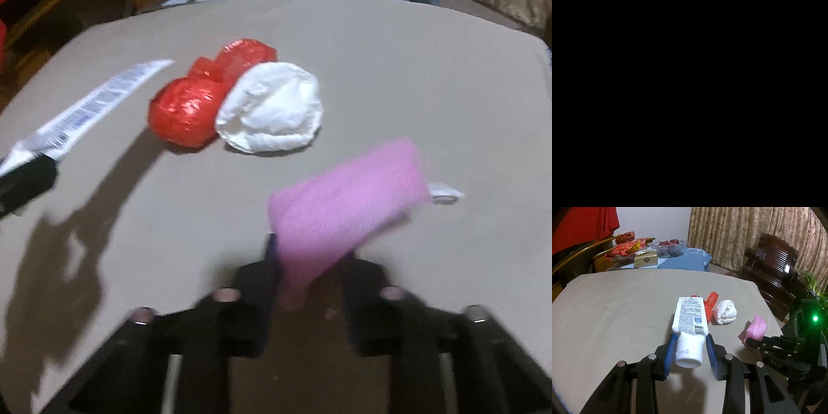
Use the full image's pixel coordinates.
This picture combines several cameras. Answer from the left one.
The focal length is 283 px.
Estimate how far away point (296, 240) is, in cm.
10.5
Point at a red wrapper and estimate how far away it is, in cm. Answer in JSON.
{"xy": [189, 109], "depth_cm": 16.5}
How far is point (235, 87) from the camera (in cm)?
15.9
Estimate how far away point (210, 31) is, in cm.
32.1
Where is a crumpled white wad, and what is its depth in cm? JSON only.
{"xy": [271, 113], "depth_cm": 15.2}
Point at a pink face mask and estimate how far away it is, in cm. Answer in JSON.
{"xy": [345, 205], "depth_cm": 10.3}
